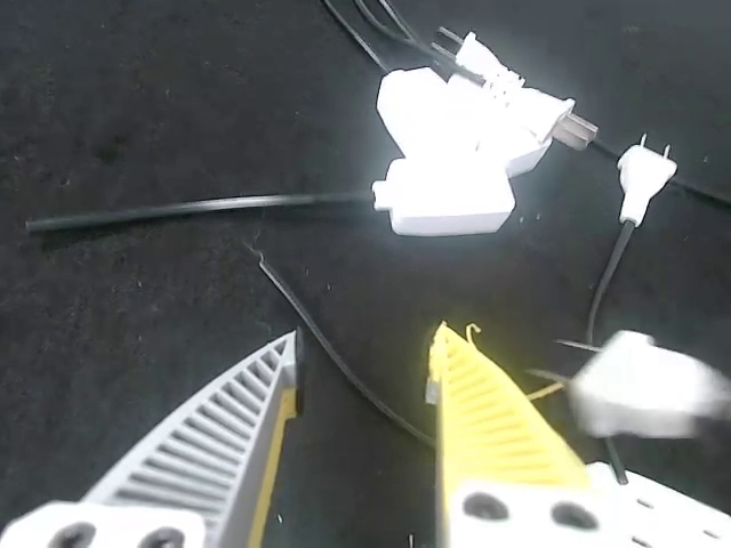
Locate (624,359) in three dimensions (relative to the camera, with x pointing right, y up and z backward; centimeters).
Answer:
(5.3, -1.8, -10.1)

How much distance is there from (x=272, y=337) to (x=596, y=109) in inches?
8.36

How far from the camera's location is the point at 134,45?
0.808 feet

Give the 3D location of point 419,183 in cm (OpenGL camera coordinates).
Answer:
(2.8, 3.4, -21.3)

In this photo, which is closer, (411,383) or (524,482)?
(524,482)

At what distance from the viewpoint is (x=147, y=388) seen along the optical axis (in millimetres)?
173

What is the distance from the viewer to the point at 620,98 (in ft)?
0.934

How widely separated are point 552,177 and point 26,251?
22.5cm

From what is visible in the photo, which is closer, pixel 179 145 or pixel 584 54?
pixel 179 145

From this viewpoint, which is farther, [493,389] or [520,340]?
[520,340]

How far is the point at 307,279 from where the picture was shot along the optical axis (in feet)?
0.664

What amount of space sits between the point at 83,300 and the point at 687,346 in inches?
9.29

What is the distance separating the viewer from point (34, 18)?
24.4 centimetres

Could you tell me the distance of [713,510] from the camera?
16.6cm

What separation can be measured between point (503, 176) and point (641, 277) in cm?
7.7

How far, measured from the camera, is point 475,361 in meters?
0.120

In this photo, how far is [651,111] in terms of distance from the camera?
0.283 m

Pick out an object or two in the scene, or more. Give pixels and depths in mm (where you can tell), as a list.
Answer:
- black lead [193, 207]: 207 mm
- thin black cable [330, 349]
